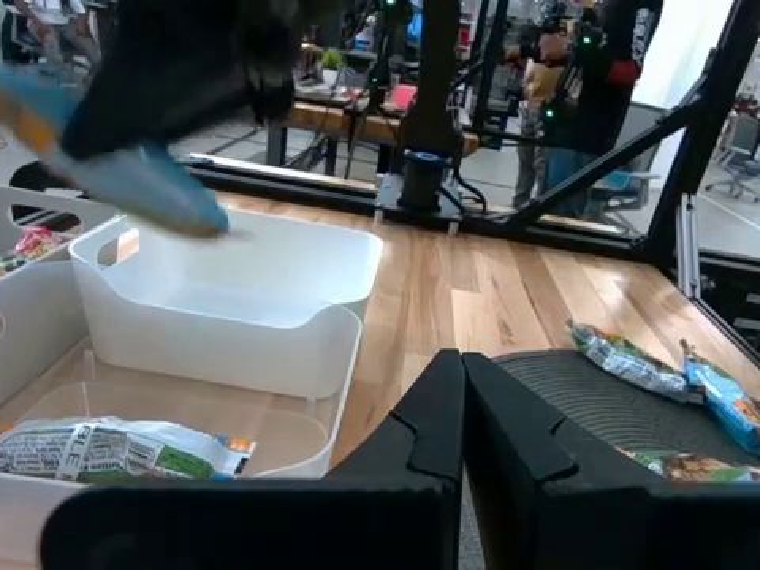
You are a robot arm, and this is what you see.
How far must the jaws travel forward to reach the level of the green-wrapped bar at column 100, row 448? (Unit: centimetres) 11.0 centimeters along the approach axis.
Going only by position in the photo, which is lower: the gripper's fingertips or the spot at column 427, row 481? In the photo, the spot at column 427, row 481 appears lower than the gripper's fingertips.
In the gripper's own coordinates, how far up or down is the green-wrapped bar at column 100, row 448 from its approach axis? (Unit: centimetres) Nudge it 10.3 centimeters down.
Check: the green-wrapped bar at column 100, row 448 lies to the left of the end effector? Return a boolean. True
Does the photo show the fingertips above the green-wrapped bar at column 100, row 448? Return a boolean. True.
